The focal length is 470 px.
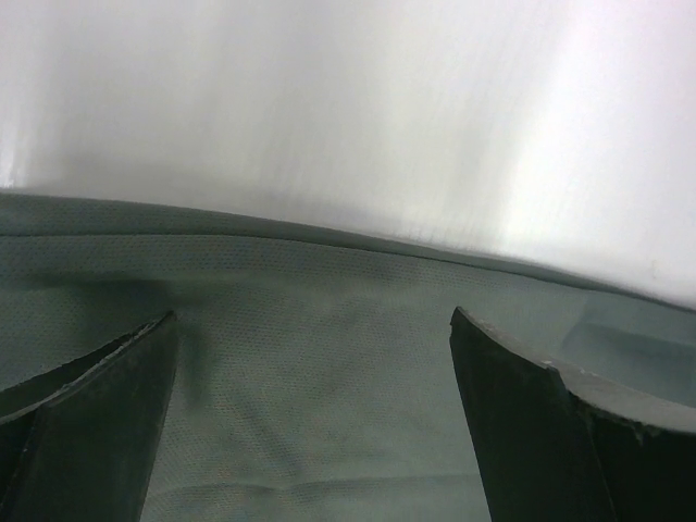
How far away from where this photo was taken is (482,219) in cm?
18.2

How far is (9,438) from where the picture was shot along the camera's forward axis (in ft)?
0.209

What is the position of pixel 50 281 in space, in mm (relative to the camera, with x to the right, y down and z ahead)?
(-83, 6, 125)

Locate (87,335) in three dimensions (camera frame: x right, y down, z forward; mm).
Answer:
(-77, 22, 134)

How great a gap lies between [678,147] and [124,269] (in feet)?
0.751

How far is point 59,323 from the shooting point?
0.426 ft

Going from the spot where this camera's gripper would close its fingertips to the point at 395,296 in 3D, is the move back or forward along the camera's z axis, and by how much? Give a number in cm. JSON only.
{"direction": "forward", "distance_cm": 2.3}

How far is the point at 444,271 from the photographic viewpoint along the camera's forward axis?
17.7 centimetres

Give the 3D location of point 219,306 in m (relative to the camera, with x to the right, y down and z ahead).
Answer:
(-0.041, 0.014, 0.148)

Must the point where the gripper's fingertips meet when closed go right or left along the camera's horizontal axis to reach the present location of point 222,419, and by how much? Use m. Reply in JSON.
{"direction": "left", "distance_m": 0.032}

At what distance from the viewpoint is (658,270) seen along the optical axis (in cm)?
23.0

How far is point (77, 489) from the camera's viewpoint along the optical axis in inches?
3.24

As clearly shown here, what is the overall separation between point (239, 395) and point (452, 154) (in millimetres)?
112

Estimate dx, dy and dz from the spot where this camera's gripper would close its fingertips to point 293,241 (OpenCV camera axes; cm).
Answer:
(-0.7, -2.5, 0.0)

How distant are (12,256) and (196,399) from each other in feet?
0.228

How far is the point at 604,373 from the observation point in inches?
9.17

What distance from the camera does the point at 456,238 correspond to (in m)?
0.180

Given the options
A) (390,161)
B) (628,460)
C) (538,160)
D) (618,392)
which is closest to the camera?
(628,460)

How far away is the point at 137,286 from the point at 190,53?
0.224ft

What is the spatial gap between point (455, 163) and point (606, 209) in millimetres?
81

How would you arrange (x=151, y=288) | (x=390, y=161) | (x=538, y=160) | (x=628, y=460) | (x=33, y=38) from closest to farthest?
(x=628, y=460), (x=33, y=38), (x=151, y=288), (x=390, y=161), (x=538, y=160)

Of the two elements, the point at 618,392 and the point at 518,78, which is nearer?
the point at 618,392

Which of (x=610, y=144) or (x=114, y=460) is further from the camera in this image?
(x=610, y=144)

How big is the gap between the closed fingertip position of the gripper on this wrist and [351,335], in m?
0.026

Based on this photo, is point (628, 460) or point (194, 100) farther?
point (194, 100)

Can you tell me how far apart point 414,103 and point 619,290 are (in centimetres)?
13.8

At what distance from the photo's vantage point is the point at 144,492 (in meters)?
0.115
